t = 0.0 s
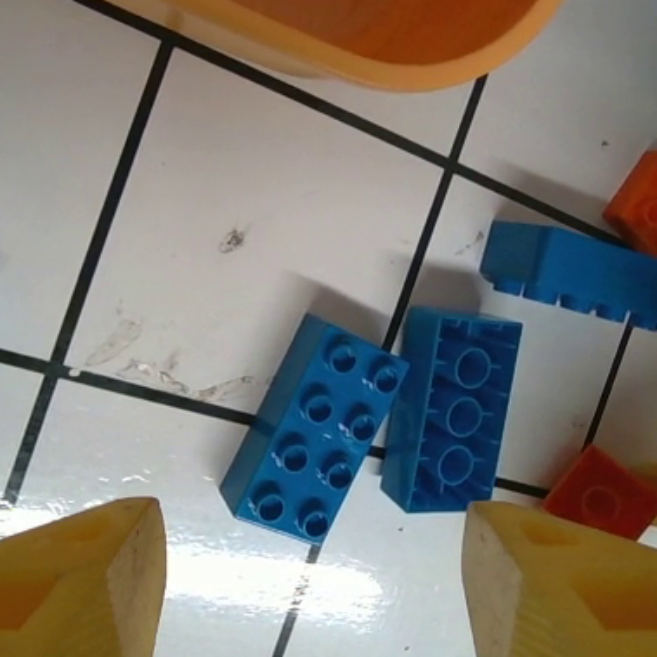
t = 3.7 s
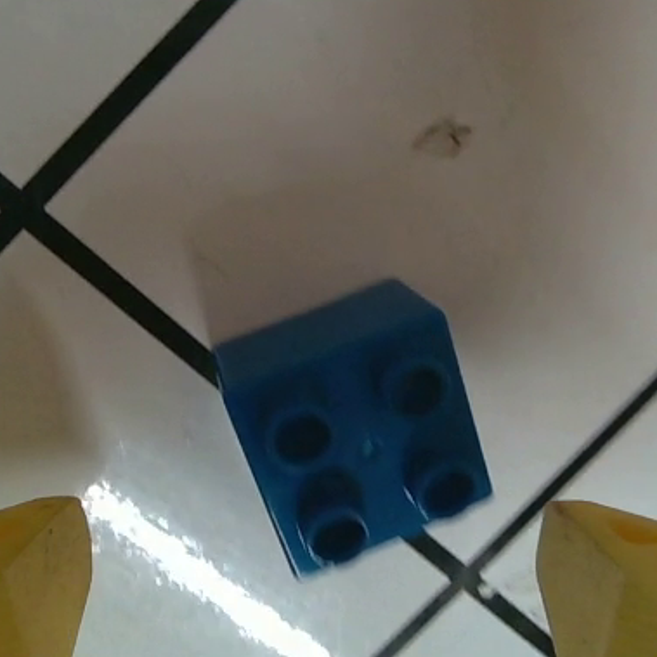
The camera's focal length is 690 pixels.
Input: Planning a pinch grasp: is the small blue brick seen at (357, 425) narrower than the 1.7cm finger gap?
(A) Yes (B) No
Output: (B) No
